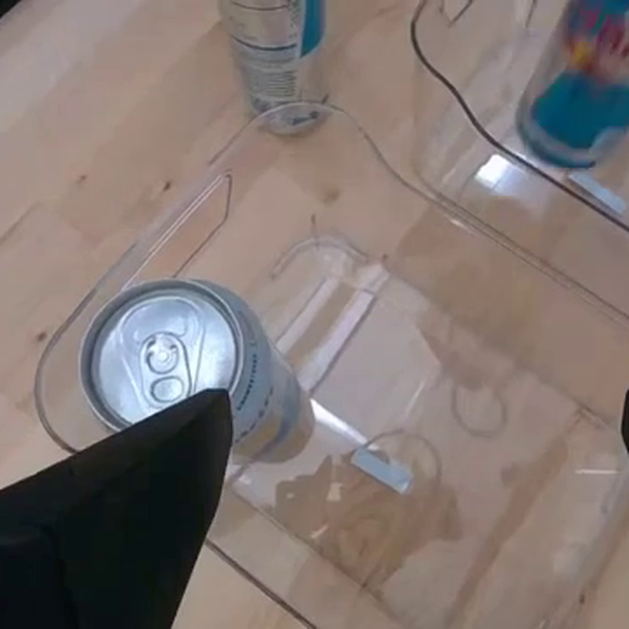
The silver-topped soda can at x=175, y=343: how far in front of the fingers, along the direction the hand points? Answer in cm. A rough figure will do.
approximately 8 centimetres
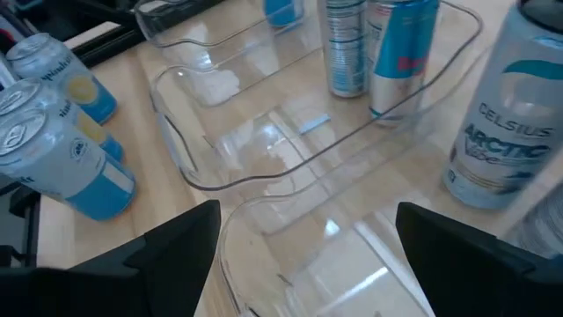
The blue-tabbed soda can at x=54, y=159: how far in front of the fingers, along the direction the hand points? Answer in cm. A rough figure will do.
approximately 13 centimetres
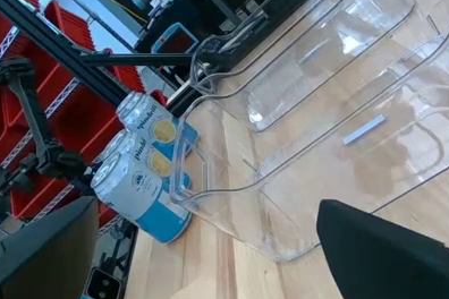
The blue-tabbed soda can at x=126, y=185: how far in front of the fingers, along the direction the hand points? Answer in cm. A rough figure will do.
approximately 29 centimetres
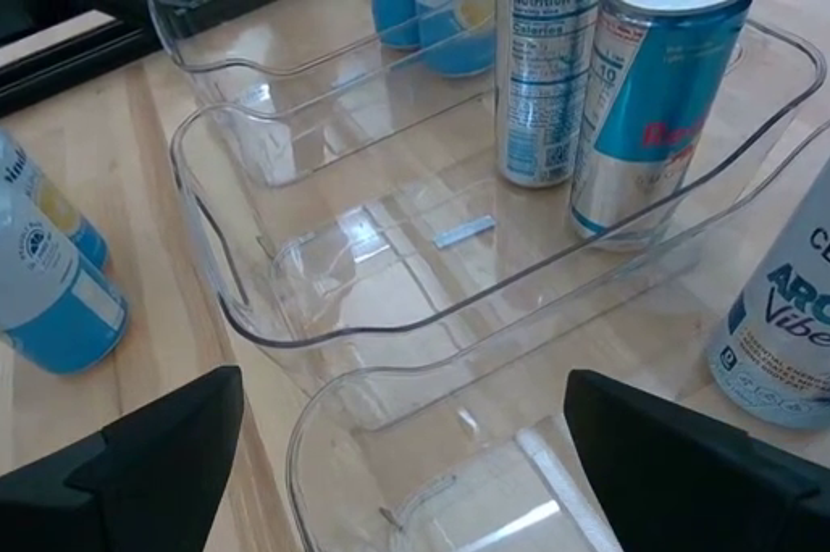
The blue-tabbed soda can at x=666, y=41: how far in front of the fingers, along the direction the hand points? Answer in cm. A rough figure will do.
approximately 12 centimetres
